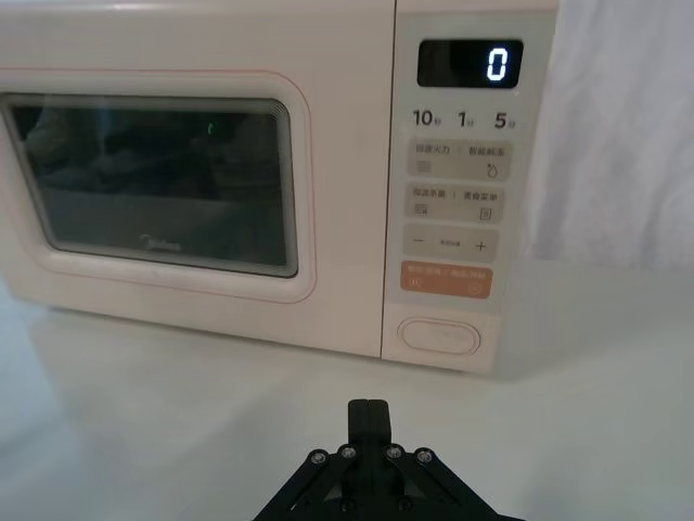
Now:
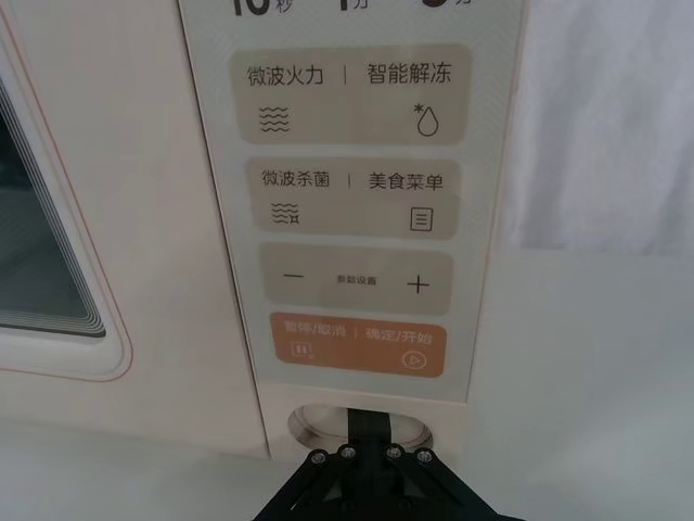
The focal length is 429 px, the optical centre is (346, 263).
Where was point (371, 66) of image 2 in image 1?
[471, 148]
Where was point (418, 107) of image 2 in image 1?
[489, 165]
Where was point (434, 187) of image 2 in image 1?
[493, 199]
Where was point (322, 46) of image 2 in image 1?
[451, 138]
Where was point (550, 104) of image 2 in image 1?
[556, 155]
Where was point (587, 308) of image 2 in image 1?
[576, 296]
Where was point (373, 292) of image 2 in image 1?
[458, 250]
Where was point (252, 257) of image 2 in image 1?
[399, 230]
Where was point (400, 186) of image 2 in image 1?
[477, 198]
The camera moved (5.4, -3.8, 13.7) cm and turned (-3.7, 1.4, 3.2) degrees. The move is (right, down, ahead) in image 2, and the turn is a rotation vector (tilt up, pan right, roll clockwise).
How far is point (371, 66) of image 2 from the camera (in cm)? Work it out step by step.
Match in image 1: (471, 148)
Lens distortion: small
Corrected for the turn = (471, 148) rotated by (3.7, -1.4, -3.2) degrees = (455, 112)
Parallax in x = 455 − 371 = 84 px
Pixels from centre = 455 − 346 = 109 px
Depth = (focal length × move right − pixels from centre × move ahead) ÷ parallax = (429 × 5.4 − 109 × 13.7) ÷ 84 = (2316.6 − 1493.3) ÷ 84 = 823.3 ÷ 84 = 9.8 cm
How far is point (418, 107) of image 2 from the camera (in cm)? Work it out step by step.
Match in image 1: (489, 165)
Lens distortion: small
Corrected for the turn = (489, 165) rotated by (3.7, -1.4, -3.2) degrees = (473, 129)
Parallax in x = 473 − 418 = 55 px
Pixels from centre = 473 − 346 = 127 px
Depth = (focal length × move right − pixels from centre × move ahead) ÷ parallax = (429 × 5.4 − 127 × 13.7) ÷ 55 = (2316.6 − 1739.9) ÷ 55 = 576.7 ÷ 55 = 10.5 cm
